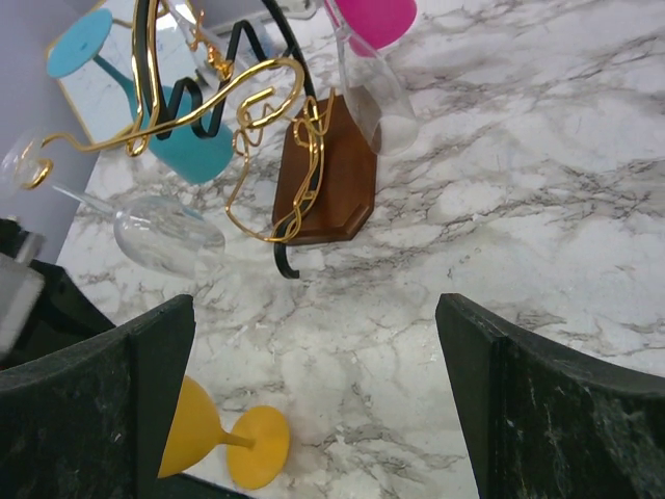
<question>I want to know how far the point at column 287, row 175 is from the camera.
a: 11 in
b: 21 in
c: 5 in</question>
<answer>b</answer>
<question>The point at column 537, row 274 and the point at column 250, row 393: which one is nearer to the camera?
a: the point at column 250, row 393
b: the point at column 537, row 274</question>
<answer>b</answer>
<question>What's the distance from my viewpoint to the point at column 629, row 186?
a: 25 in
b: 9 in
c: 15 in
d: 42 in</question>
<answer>c</answer>
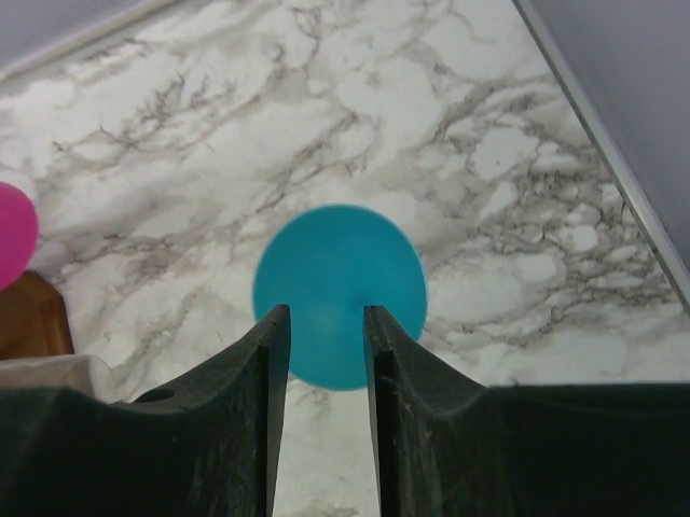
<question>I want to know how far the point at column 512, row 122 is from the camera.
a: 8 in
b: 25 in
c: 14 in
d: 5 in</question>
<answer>c</answer>
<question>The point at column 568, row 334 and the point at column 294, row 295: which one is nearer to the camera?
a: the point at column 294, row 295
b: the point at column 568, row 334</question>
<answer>a</answer>
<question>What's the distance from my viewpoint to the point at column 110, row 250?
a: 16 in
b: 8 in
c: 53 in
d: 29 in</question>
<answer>a</answer>
